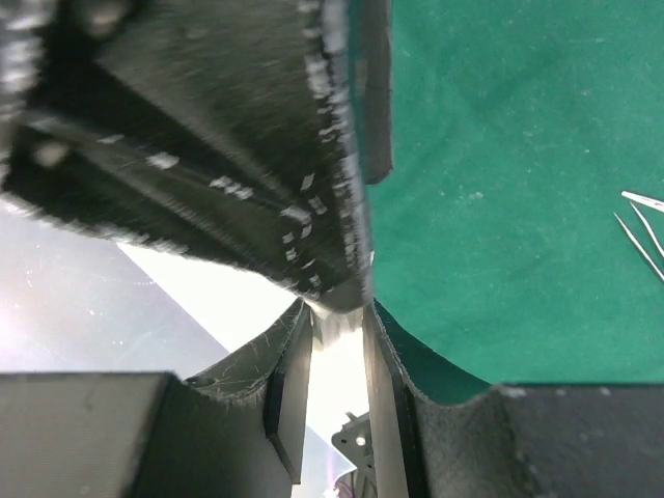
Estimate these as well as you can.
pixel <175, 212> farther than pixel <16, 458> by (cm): 5.3
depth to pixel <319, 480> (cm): 45.0
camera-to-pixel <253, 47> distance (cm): 6.0
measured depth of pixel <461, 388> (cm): 7.0
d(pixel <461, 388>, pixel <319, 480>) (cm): 44.5
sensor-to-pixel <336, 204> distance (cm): 8.2
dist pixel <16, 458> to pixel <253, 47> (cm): 5.6
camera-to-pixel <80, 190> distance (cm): 7.3
